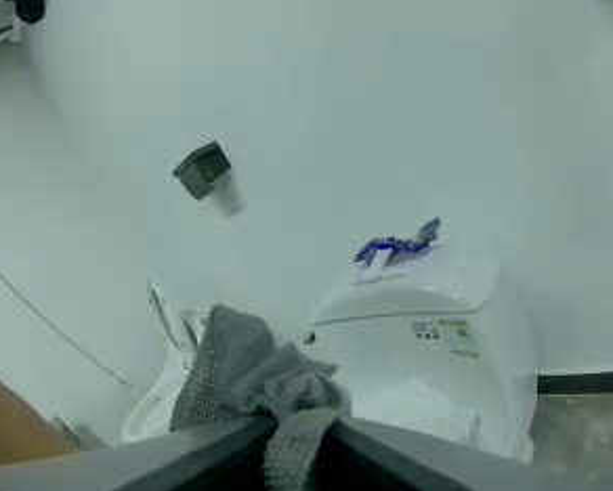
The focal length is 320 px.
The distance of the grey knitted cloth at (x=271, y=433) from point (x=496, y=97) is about 65.2 cm.
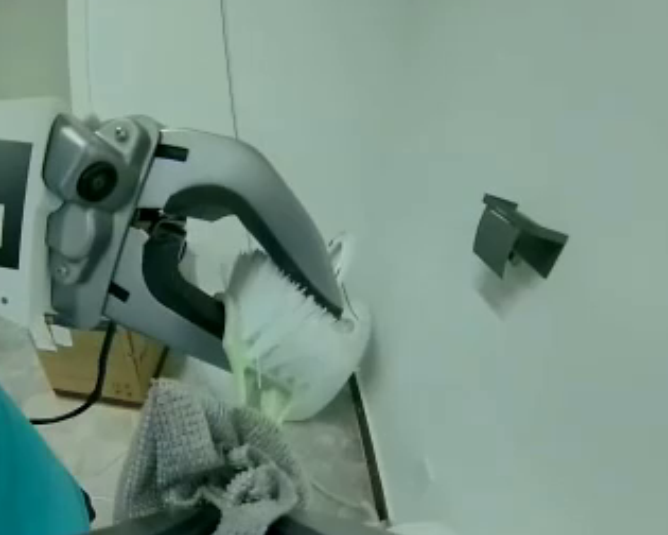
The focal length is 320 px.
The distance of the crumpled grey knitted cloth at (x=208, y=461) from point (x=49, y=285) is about 10.6 cm.
